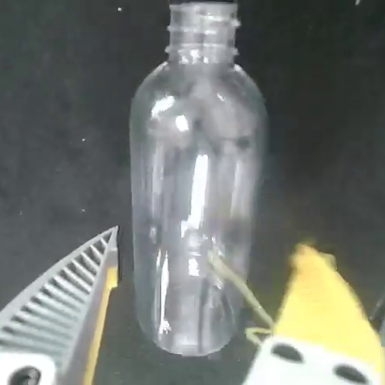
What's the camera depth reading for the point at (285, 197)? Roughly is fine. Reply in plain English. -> Approximately 15 cm.
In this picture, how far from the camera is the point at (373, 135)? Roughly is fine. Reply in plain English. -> 14 cm.
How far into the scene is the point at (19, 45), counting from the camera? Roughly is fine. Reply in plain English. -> It's about 13 cm away.
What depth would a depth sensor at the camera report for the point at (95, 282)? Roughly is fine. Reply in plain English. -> The point at (95, 282) sits about 10 cm away.
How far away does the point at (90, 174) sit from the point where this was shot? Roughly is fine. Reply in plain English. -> Somewhere near 15 cm.
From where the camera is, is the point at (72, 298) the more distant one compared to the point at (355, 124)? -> no
